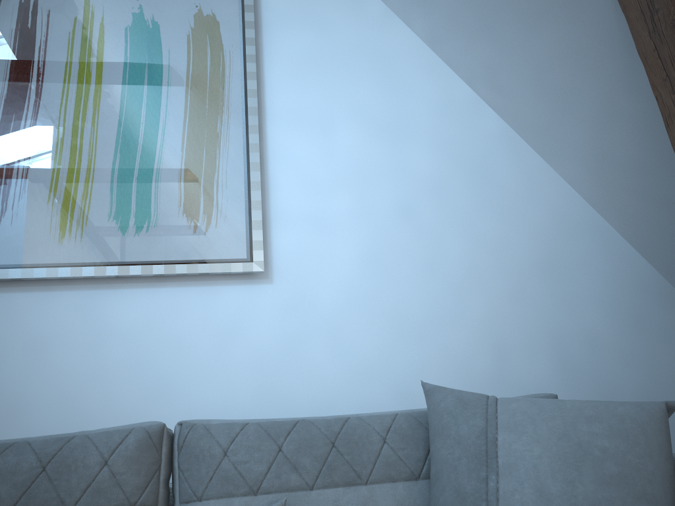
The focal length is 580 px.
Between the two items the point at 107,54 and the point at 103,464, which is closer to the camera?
the point at 103,464

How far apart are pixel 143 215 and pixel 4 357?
1.99ft

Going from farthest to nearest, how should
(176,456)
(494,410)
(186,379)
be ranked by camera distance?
(186,379) > (176,456) > (494,410)

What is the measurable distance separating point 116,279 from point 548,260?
61.0 inches

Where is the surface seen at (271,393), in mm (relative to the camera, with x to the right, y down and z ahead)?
(-216, 458, 1910)

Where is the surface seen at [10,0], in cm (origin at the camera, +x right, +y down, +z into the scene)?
(-116, -90, 208)

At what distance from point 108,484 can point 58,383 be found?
29.6 inches

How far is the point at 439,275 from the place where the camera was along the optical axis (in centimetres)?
212

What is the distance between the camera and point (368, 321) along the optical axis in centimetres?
203

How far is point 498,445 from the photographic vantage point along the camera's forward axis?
1125 mm

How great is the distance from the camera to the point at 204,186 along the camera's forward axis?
79.5 inches

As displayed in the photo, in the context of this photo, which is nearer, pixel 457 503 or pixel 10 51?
pixel 457 503

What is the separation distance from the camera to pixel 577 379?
6.90 ft

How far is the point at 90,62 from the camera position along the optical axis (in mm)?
2067

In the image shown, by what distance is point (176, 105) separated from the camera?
208 centimetres

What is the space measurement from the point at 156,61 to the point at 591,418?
1.82 m

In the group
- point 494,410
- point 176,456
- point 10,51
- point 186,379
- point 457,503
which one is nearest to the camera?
point 457,503

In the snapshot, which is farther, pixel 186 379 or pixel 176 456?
pixel 186 379

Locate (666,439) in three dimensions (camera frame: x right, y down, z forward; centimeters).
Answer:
(63, 36, 111)

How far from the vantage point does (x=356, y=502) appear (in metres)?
1.23

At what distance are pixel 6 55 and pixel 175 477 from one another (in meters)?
1.61

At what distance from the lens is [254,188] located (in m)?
2.04

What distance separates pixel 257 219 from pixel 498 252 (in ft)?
2.95
